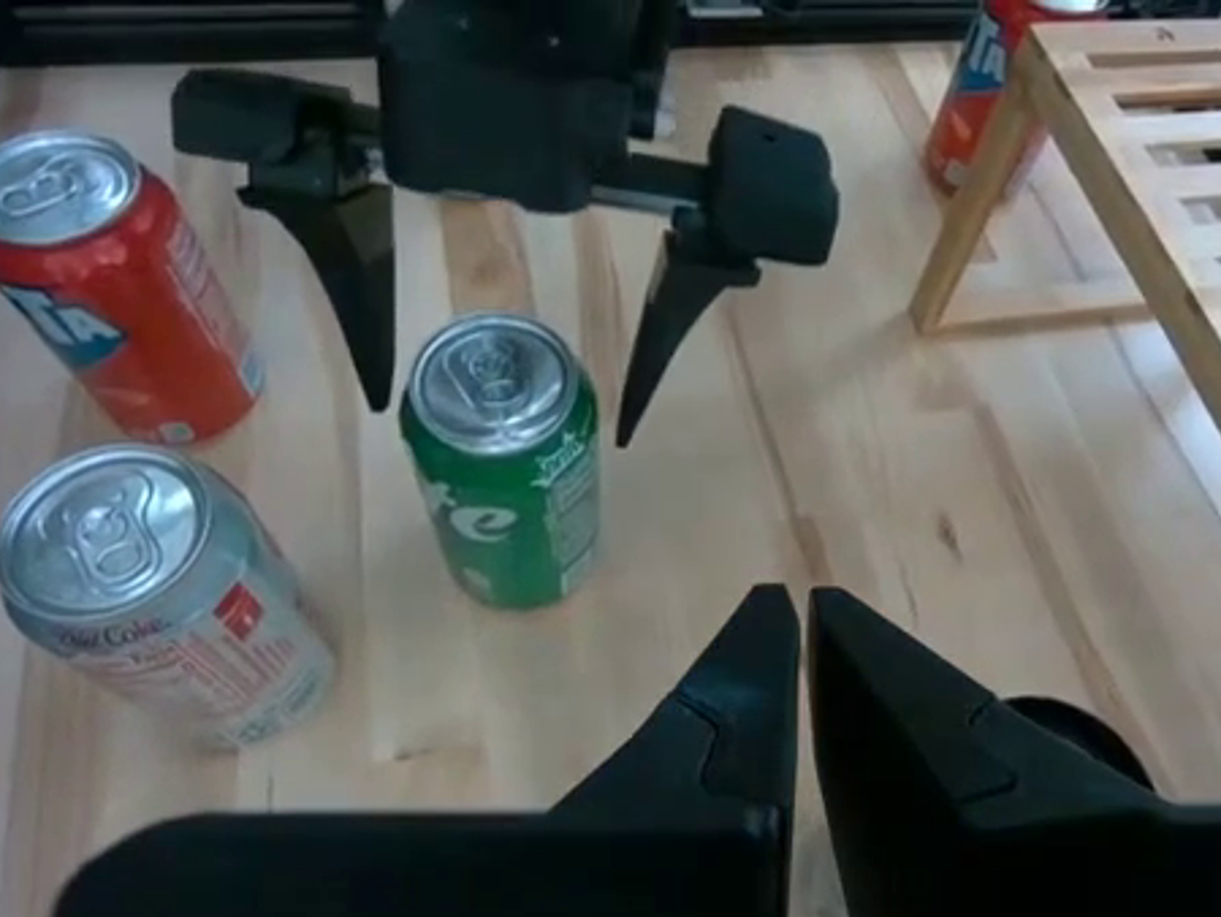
**Question:** If one arm comes in from the left edge of the photo and another from the right, which arm is nearer to the red can near (104, 286), right or left?
**Answer:** left

**Question:** After a horizontal flip of this frame, like a selfie preview, where would the silver can near (145, 584) appear: left or right?
**Answer:** right

**Question:** Which of the red can near (104, 286) or the silver can near (145, 584) sits with a smaller gap to the image's upper border?
**Answer:** the red can

